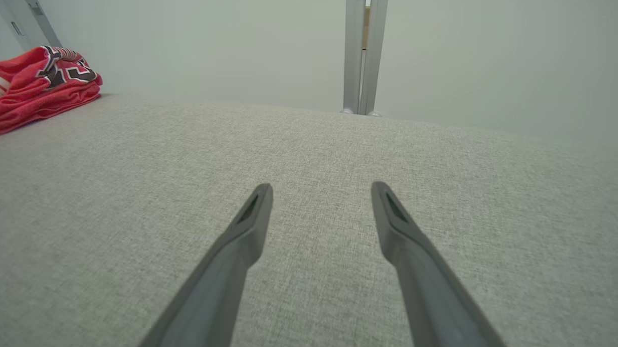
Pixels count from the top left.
### If I drew a straight line from pixel (517,149) to pixel (559,7), how long would it be? I need it in centimeters.
36.1 cm

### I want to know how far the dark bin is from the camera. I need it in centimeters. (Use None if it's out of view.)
None

